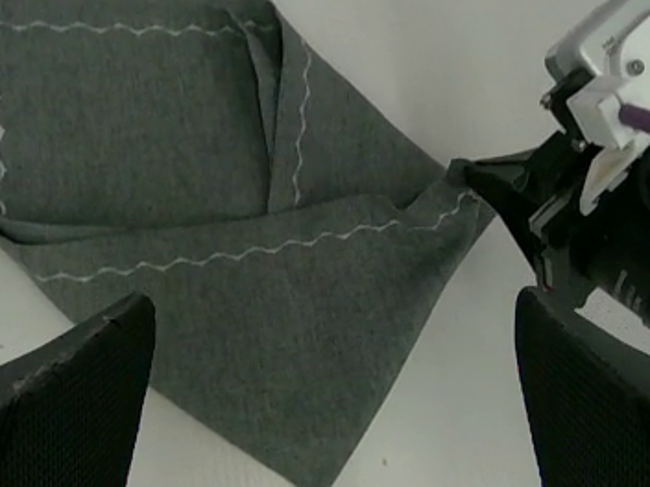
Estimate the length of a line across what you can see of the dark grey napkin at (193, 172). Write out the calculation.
Real size ≈ 21.7 cm
Opposite edges: (74, 318), (302, 40)
Size in pixels = sqrt((302 - 74)^2 + (318 - 40)^2) = 360 px
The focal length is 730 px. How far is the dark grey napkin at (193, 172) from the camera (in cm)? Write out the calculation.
Distance from the camera = focal length * real size / size in pixels = 730 * 21.7 / 360 = 44.0 cm
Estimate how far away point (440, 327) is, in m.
0.481
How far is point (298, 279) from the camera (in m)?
0.441
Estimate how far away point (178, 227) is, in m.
0.423
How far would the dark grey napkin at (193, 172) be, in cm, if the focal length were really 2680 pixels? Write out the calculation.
Distance from the camera = focal length * real size / size in pixels = 2680 * 21.7 / 360 = 161.5 cm
